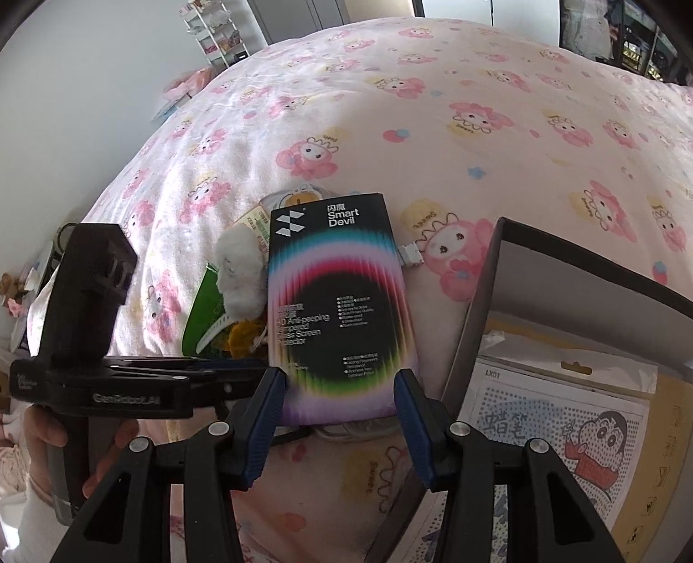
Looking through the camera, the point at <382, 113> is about 34.6 cm away.
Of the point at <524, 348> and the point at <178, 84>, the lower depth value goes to the point at <524, 348>.
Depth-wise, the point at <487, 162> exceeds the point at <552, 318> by 10.8 cm.
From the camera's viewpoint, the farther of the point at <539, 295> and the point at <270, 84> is the point at <270, 84>.
